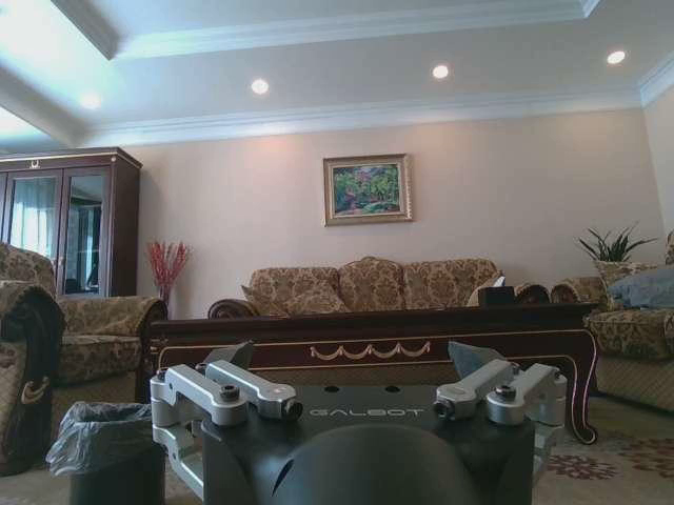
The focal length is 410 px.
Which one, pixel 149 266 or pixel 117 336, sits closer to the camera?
pixel 117 336

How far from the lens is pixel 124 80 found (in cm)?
328.6

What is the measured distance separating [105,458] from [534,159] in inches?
150.51

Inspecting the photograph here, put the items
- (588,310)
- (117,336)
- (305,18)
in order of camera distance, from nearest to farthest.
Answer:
1. (588,310)
2. (117,336)
3. (305,18)

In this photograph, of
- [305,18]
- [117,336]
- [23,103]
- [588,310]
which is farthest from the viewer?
[23,103]

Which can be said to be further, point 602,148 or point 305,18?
point 602,148

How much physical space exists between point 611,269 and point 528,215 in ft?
4.597

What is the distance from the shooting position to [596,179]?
358.5 centimetres

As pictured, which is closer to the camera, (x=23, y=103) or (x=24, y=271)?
(x=24, y=271)

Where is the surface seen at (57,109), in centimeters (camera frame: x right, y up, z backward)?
(-246.4, 130.7, -366.5)

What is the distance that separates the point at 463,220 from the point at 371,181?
0.889 metres

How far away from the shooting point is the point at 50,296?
4.832ft

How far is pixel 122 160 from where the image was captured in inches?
141.25

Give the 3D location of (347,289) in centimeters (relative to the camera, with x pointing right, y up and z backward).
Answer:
(12.5, -28.0, -329.7)

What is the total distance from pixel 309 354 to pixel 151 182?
119.58 inches

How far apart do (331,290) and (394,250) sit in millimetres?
753

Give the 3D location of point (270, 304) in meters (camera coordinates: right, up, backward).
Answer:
(-0.430, -0.350, -2.894)

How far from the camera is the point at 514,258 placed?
11.554 feet

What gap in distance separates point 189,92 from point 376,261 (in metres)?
2.152

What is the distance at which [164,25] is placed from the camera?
112.34 inches

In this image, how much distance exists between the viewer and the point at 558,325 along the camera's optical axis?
4.897 ft

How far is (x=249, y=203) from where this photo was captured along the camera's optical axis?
377.9cm

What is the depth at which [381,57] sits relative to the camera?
316.6cm
